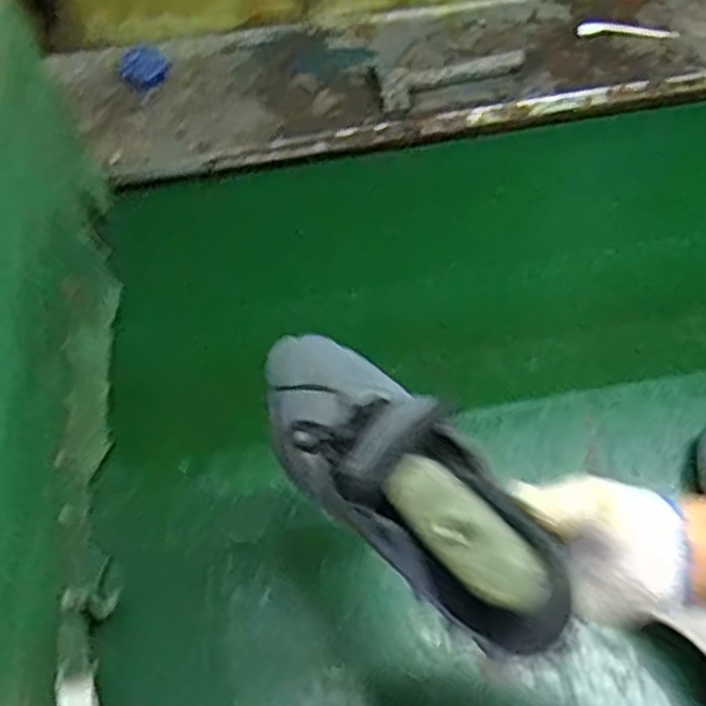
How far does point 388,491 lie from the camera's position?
0.45m

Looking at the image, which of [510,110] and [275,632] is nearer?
[275,632]

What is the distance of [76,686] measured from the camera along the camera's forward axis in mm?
673

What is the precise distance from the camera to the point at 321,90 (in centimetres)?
106.4

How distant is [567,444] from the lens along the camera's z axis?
2.729 ft

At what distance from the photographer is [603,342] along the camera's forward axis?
2.994 ft

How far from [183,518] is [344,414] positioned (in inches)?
15.44

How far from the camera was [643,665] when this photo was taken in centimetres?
70.2

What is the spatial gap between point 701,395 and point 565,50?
0.53m

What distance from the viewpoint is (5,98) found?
0.76 meters

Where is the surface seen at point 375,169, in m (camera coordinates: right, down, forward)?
(0.030, -0.242, 1.022)

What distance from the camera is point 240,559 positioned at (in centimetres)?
77.7

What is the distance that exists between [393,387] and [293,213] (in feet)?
1.60

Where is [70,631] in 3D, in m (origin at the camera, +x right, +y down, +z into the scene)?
(-0.245, 0.241, 0.672)

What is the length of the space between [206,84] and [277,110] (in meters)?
0.11

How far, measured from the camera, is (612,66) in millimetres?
1031

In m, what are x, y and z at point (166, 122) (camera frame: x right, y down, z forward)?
(-0.258, -0.319, 1.071)

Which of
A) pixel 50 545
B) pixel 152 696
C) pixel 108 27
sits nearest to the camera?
pixel 50 545

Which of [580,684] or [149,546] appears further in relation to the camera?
[149,546]

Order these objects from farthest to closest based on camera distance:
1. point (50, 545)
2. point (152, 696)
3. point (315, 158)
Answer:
point (315, 158)
point (152, 696)
point (50, 545)

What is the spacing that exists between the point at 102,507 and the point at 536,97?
742 millimetres

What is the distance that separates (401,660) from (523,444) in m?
0.26

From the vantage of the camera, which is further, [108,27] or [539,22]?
[108,27]
